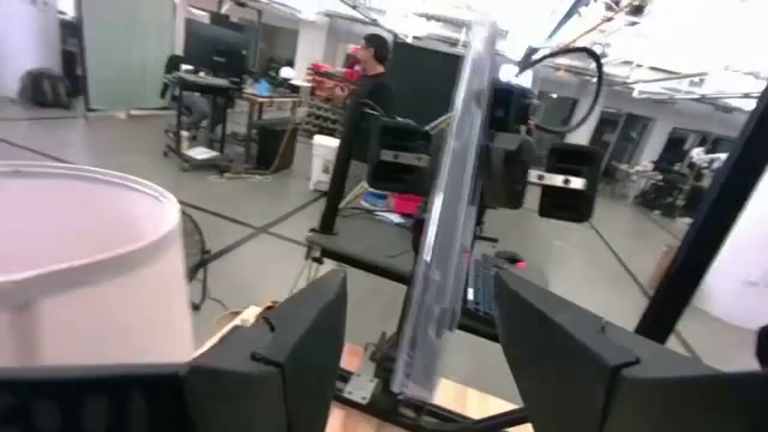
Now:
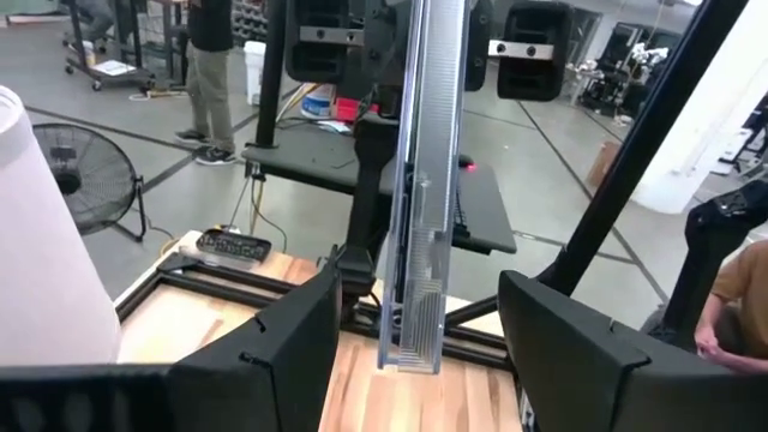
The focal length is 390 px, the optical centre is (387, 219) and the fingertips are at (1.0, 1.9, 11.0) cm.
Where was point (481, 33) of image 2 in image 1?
[523, 165]
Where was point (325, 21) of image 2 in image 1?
[401, 147]
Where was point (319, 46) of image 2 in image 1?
[394, 165]
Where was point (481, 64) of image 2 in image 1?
[521, 188]
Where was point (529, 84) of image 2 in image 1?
[565, 207]
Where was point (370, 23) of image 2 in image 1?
[433, 153]
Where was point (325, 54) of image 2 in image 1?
[398, 171]
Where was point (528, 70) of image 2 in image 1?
[564, 196]
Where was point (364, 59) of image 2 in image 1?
[427, 177]
